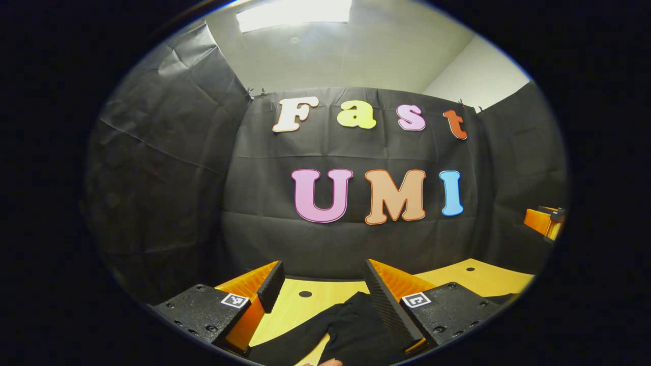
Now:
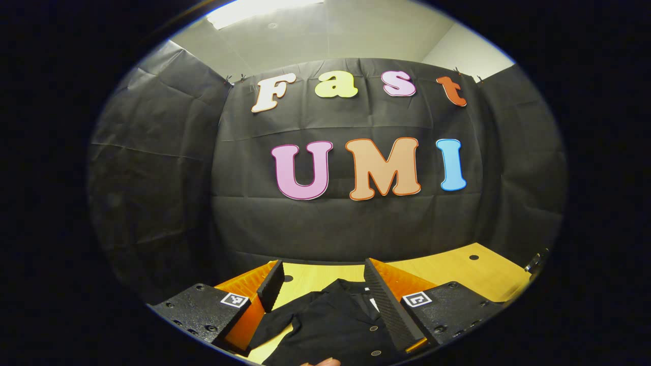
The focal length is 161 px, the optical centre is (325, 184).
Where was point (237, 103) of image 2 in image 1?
[256, 119]
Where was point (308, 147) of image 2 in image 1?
[329, 174]
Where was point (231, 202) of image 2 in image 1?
[244, 219]
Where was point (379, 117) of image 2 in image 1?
[393, 150]
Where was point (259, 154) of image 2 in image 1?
[277, 174]
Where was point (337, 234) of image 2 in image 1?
[350, 254]
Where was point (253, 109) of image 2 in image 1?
[274, 128]
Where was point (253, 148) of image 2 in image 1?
[271, 168]
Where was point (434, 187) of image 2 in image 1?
[436, 213]
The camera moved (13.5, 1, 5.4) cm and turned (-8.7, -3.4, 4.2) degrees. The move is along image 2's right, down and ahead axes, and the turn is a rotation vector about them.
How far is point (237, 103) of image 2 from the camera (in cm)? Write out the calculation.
Same point in image 1: (256, 119)
Lens distortion: too large to triangulate
Estimated depth ≈ 81.9 cm
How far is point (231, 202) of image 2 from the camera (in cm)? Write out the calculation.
Same point in image 1: (244, 219)
Lens distortion: too large to triangulate
Estimated depth ≈ 75.7 cm
